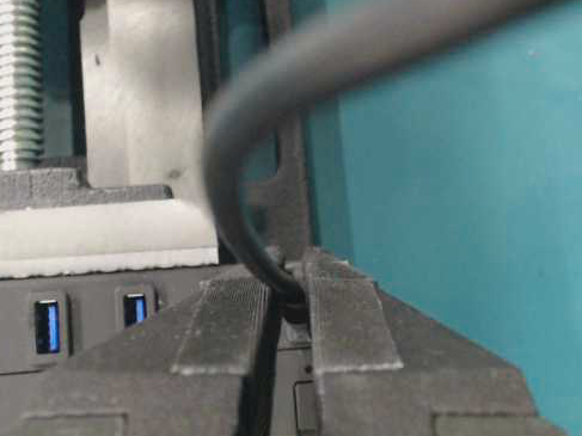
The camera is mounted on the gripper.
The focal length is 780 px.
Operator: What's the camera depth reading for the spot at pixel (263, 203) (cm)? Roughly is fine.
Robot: ~24 centimeters
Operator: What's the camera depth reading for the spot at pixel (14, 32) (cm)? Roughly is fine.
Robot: ~21 centimeters
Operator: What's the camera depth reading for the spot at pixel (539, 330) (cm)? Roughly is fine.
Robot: ~26 centimeters
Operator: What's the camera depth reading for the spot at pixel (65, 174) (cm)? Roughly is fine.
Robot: ~20 centimeters
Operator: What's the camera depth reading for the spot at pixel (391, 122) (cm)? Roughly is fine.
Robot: ~27 centimeters
